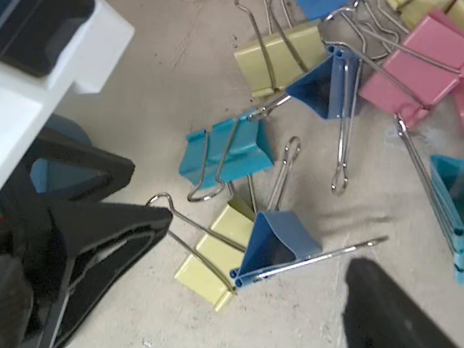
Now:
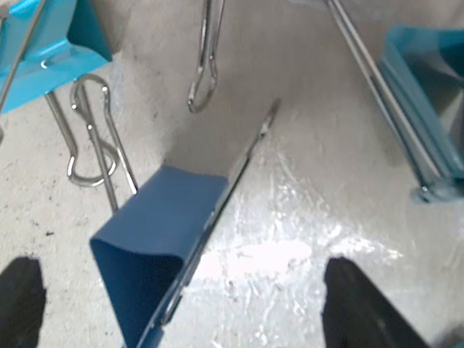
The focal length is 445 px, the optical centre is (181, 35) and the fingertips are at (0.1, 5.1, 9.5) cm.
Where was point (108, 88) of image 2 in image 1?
[276, 177]
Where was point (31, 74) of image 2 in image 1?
[234, 162]
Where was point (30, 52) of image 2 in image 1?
[232, 148]
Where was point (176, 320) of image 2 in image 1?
[286, 345]
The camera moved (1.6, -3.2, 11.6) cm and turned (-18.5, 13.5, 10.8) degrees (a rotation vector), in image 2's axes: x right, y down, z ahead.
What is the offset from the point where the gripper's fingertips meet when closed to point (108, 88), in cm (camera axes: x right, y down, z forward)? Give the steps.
Same point in image 1: (276, 177)
Lens distortion: small, but non-square pixels can throw off triangulation
Estimated depth ~ 16.3 cm
Right of the camera = (x - centre x) * depth / focal length = (108 - 181) * 16.3 / 445 = -2.7 cm
Down from the camera = (y - centre y) * depth / focal length = (88 - 35) * 16.3 / 445 = 1.9 cm
Offset = (right, down, depth) - fingertips = (-2.7, 1.9, 16.3) - (0.1, 5.1, 9.5) = (-2.8, -3.2, 6.8) cm
Would closing now pinch that exact spot? no
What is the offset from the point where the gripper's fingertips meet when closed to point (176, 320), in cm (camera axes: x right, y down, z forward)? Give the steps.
Same point in image 1: (286, 345)
Lens distortion: small
With the camera's turn undone = (286, 345) rotated by (18.5, -13.5, -10.8) degrees = (206, 148)
Disparity in y = 148 - 320 = -172 px
Pixels from centre = 148 - 35 = 113 px
Depth = (focal length * move down - pixels from centre * move ahead) / disparity = (445 * (-3.2) - 113 * 11.6) / (-172) = (-1424 - 1310.8) / (-172) = -2734.8 / (-172) = 15.9 cm
Right of the camera ~ -0.2 cm
Down from the camera ~ 9.5 cm
Offset = (right, down, depth) - fingertips = (-0.2, 9.5, 15.9) - (0.1, 5.1, 9.5) = (-0.3, 4.4, 6.4) cm
Would closing now pinch that exact spot? no
